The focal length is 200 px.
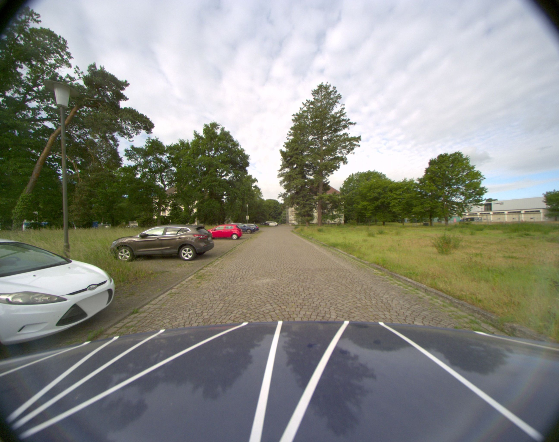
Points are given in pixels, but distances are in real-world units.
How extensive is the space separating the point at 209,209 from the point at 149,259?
122ft

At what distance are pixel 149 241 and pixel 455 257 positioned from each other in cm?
1335

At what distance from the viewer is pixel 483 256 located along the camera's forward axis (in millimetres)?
8364

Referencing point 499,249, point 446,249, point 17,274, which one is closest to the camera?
point 17,274

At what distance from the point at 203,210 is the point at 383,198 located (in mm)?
41521

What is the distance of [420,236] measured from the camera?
18543 millimetres

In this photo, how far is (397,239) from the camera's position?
16.3 meters

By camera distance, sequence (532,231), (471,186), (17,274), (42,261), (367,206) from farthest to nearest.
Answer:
(367,206) > (471,186) > (532,231) > (42,261) > (17,274)

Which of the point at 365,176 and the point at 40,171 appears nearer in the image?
the point at 40,171

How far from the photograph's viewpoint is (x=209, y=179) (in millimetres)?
44895

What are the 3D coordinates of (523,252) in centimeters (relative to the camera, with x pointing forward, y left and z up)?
(895, -1109, -134)

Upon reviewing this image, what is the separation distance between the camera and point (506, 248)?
10.1m

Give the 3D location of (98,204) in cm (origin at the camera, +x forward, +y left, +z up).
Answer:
(4518, 4187, 431)

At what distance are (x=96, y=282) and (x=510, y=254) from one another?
14.5m

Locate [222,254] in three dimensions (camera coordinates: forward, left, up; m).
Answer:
(10.87, 3.19, -1.74)

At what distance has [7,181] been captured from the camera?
23934 mm

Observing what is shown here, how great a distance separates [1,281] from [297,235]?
2343cm

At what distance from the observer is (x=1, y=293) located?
262 cm

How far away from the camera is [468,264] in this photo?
23.1ft

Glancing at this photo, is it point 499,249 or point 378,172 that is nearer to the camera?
point 499,249

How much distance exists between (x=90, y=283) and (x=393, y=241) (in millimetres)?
16642

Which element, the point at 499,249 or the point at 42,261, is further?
the point at 499,249

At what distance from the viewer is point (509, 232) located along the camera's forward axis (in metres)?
17.4
